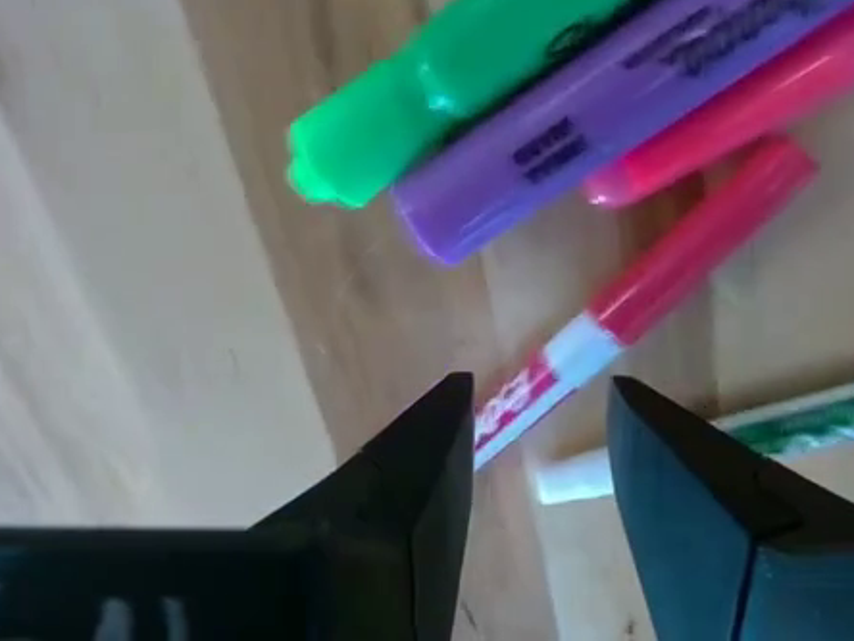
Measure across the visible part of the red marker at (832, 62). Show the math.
True size ≈ 1.0 cm
Endpoints: (816, 31), (846, 87)
Apparent size = √((846 - 816)² + (87 - 31)²) = 64 px
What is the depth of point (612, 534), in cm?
14.4
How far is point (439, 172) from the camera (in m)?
0.10
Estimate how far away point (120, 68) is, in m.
0.11
